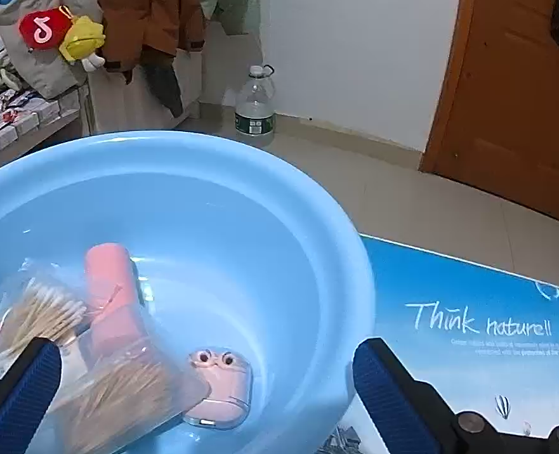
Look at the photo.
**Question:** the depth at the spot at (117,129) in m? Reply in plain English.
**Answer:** Maybe 1.120 meters.

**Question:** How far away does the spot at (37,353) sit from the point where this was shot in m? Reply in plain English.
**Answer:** About 0.088 meters.

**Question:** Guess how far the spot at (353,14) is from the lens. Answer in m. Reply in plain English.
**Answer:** The spot at (353,14) sits about 1.269 meters away.

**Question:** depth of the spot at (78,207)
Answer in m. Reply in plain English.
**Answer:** About 0.257 meters from the camera.

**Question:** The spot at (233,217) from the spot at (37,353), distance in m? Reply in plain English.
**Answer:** Straight line: 0.181 meters.

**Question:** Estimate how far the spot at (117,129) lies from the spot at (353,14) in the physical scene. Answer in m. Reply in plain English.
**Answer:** Just about 0.940 meters.

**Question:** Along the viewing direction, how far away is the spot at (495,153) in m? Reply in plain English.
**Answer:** Approximately 1.385 meters.

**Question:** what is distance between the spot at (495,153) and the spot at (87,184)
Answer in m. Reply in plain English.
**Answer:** I'd say 1.550 meters.

